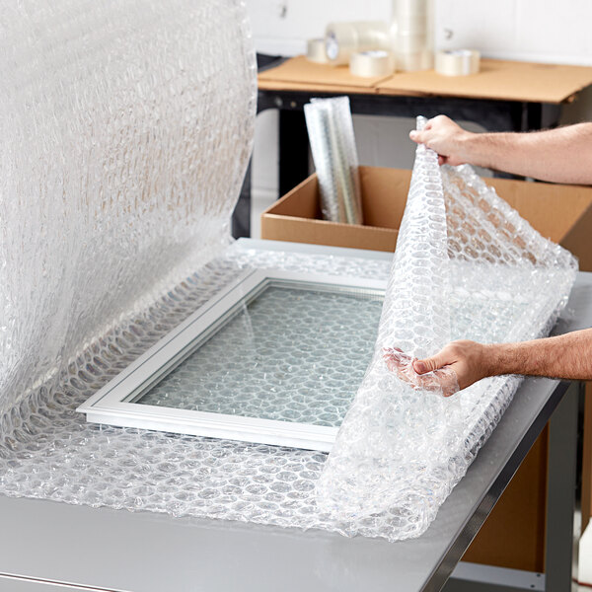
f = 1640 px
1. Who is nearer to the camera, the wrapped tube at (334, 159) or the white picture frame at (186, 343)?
the white picture frame
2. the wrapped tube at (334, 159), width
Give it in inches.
4.0 in
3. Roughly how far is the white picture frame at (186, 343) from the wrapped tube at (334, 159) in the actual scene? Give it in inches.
47.0 in
